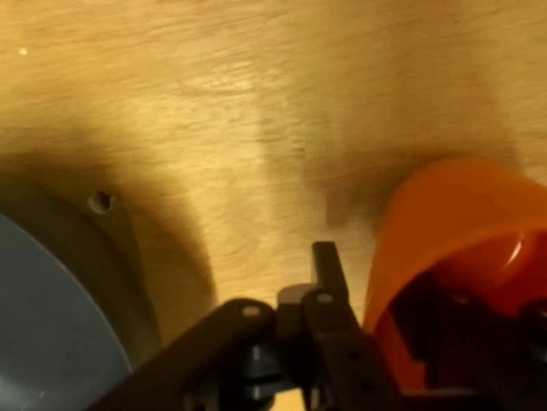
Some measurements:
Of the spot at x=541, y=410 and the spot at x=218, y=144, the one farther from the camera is the spot at x=218, y=144.
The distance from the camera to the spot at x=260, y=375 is 12 centimetres.
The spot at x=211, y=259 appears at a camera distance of 22 centimetres.
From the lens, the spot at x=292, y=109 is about 20 centimetres away.
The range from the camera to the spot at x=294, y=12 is 18 centimetres.
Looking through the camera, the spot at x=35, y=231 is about 15 centimetres away.
